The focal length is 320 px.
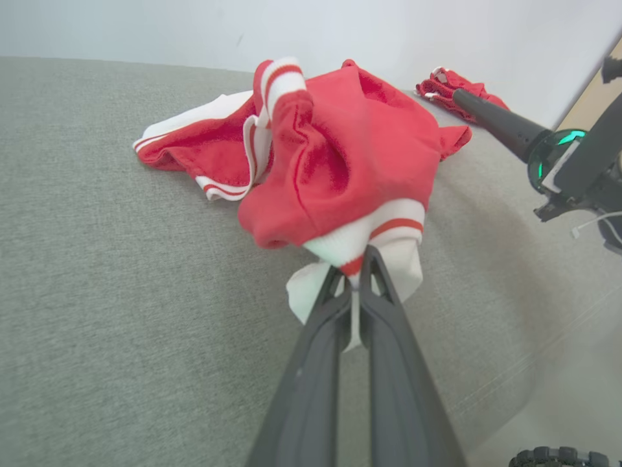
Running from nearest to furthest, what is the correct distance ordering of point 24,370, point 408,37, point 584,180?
point 24,370 → point 584,180 → point 408,37

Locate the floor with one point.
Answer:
(617, 402)

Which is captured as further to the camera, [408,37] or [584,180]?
[408,37]

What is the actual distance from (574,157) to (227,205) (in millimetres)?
234

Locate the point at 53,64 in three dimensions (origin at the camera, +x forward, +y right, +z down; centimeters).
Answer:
(33.2, -25.4, -16.7)

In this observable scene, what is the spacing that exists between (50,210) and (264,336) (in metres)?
0.147

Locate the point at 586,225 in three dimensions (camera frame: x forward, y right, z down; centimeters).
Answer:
(35.3, 35.4, -1.2)

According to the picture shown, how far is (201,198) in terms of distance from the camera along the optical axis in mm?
234

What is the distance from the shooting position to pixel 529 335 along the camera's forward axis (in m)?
0.227

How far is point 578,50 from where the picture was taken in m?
0.927

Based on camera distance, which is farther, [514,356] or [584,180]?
[514,356]

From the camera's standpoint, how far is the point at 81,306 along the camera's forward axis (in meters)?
0.167

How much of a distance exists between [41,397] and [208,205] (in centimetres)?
13.6

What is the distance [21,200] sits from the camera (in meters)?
0.198

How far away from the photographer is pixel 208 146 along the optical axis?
9.93 inches

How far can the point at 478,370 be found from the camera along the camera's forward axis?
7.91 inches

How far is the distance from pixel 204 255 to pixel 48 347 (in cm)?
8.5

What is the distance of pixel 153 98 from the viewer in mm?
312
